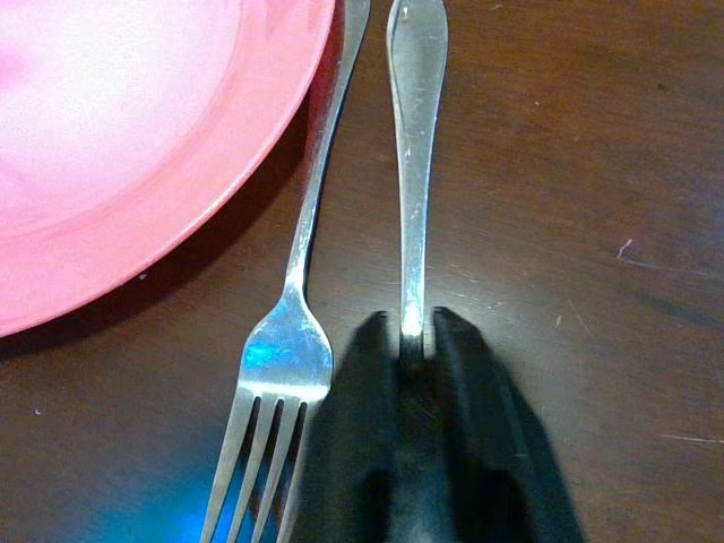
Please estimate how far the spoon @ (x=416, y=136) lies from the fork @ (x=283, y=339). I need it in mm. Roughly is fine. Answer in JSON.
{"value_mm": 61}

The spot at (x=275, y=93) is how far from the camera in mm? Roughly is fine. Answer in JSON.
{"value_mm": 105}

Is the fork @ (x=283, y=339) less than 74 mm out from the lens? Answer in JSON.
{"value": false}

